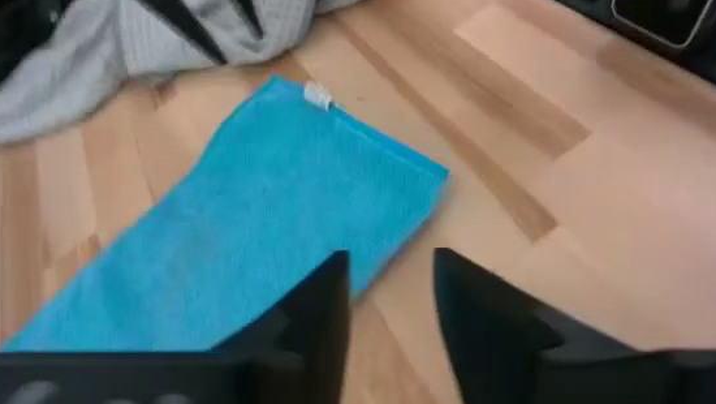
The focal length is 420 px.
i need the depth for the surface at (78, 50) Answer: 14.5in
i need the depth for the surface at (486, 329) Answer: 2.9in
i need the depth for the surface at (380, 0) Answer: 11.9in
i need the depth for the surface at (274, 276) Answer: 8.5in
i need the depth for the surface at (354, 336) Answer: 7.5in
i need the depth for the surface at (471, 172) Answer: 8.3in
